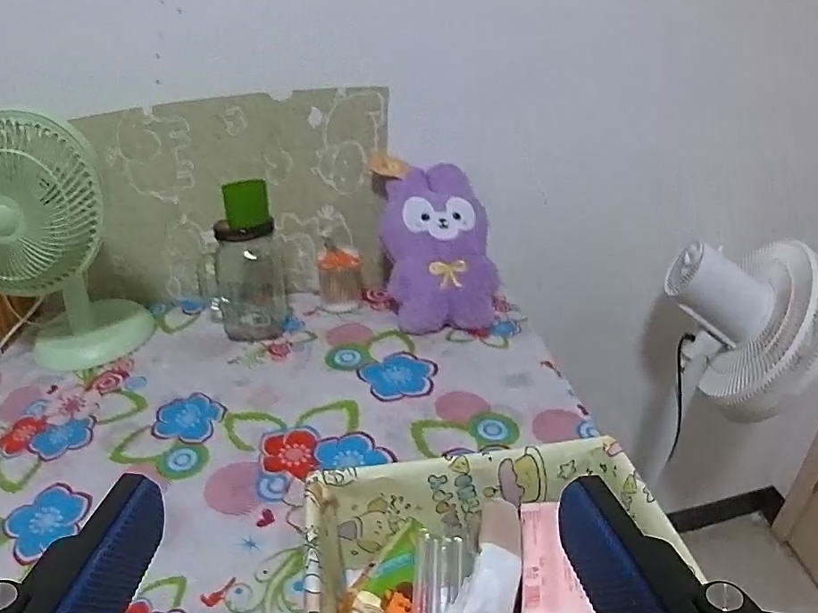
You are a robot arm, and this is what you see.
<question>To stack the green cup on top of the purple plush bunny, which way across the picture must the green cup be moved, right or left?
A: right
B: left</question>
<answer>A: right</answer>
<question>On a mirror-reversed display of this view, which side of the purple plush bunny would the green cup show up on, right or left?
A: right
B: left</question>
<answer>A: right</answer>
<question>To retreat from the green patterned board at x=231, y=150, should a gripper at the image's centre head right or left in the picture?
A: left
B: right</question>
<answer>B: right</answer>
